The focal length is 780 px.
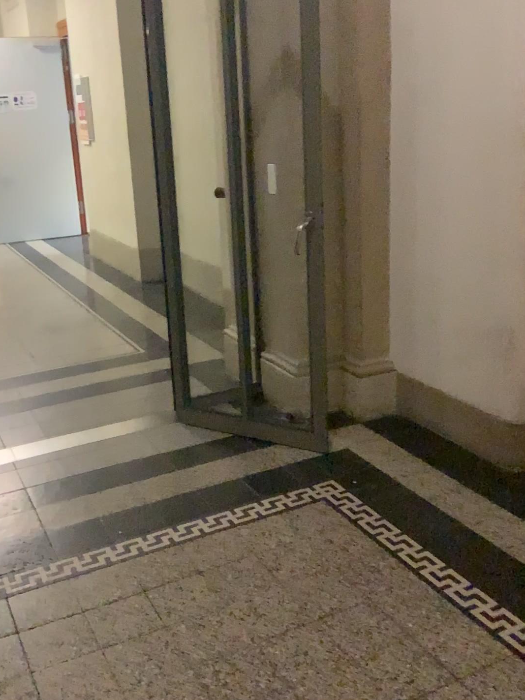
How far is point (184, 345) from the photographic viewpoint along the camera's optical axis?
490 cm

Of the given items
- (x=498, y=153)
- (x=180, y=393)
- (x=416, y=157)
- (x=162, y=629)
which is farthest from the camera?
(x=180, y=393)

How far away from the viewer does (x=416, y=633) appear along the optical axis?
92.3 inches

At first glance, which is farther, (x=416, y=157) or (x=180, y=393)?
(x=180, y=393)

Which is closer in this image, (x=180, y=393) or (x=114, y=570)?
(x=114, y=570)

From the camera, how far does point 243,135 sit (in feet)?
12.6

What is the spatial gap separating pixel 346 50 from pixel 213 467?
1.95 m

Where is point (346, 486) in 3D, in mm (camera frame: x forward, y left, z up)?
(3212, -339, -545)

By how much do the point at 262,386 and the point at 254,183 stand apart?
1.05m

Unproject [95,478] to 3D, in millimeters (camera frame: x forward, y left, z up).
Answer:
(3335, 702, -540)

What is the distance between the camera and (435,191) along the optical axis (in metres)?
3.35

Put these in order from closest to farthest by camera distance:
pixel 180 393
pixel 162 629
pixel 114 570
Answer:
pixel 162 629 < pixel 114 570 < pixel 180 393

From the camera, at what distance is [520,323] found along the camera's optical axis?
312cm

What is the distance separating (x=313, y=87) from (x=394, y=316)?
1.21m

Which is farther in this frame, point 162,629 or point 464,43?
point 464,43

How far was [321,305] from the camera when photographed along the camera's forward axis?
3300mm

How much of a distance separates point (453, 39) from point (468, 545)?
193cm

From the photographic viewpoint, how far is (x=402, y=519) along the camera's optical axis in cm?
294

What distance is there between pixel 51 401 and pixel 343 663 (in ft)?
8.04

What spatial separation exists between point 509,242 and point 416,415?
1.05 metres

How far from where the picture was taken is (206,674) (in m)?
2.21

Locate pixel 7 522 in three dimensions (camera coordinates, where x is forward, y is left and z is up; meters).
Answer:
(3.00, 0.97, -0.65)

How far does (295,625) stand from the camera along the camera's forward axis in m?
2.39
